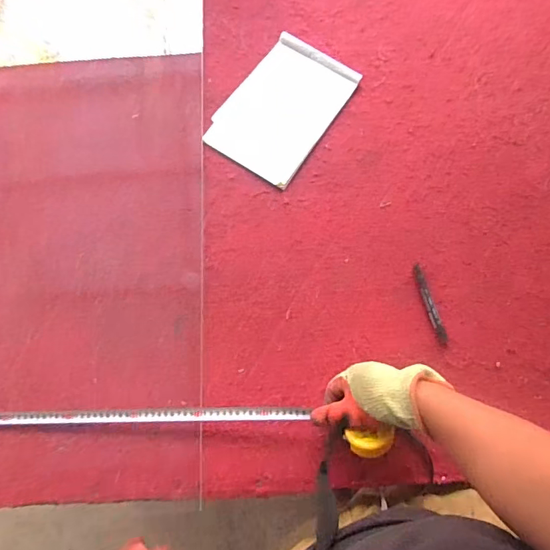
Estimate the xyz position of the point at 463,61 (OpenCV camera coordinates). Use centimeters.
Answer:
(35.5, -39.9, 81.7)

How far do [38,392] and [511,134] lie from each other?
2.927ft

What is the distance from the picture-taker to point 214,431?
0.702m

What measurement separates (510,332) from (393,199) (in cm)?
28.7

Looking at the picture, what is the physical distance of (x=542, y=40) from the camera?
0.809 metres

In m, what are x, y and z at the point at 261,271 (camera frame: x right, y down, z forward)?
(-0.019, -0.006, 0.759)

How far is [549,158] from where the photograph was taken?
2.461ft

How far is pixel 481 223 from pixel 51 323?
28.28 inches

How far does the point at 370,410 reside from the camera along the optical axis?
1.911 feet

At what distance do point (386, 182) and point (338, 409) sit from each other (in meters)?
0.391

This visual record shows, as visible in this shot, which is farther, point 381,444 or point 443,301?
point 443,301

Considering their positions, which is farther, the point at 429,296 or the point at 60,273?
the point at 60,273

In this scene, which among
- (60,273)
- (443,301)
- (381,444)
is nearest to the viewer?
(381,444)

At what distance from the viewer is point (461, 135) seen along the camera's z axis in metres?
0.780

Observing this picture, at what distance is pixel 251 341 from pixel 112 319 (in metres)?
0.227

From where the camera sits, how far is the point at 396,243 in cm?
74.6

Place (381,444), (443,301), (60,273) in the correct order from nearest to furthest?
1. (381,444)
2. (443,301)
3. (60,273)

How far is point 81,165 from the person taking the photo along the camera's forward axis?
2.741ft

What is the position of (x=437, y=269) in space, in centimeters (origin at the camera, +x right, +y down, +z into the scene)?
(26.7, -0.8, 71.9)

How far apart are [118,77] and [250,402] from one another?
0.651 metres

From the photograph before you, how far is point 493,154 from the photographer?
763 mm

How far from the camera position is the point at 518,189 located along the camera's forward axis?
0.738 metres
